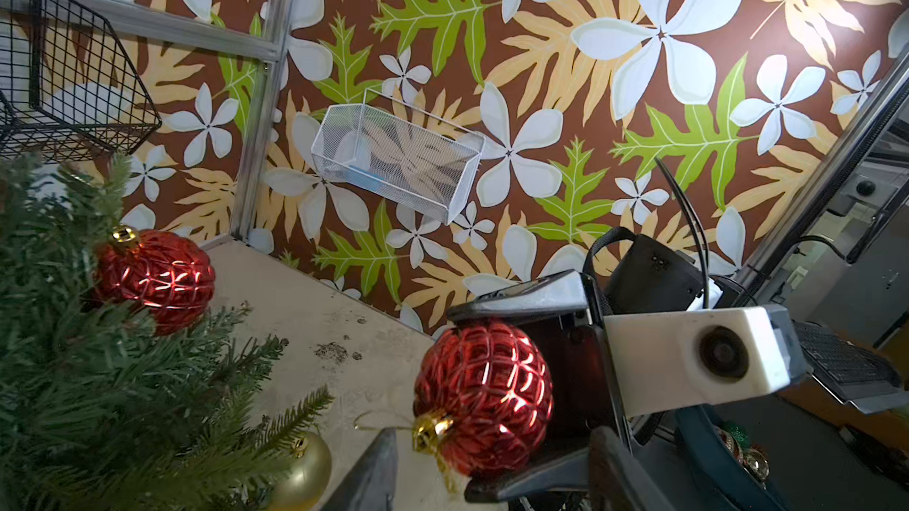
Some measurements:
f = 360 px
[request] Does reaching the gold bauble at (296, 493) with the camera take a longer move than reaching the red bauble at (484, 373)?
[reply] Yes.
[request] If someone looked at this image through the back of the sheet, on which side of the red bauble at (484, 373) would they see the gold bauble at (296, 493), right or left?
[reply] Right.
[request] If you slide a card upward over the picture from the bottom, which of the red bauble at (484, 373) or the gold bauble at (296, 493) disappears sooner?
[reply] The gold bauble.
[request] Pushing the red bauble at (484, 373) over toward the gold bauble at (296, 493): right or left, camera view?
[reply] Left.
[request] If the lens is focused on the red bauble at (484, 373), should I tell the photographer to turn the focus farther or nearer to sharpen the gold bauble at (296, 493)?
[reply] Farther.
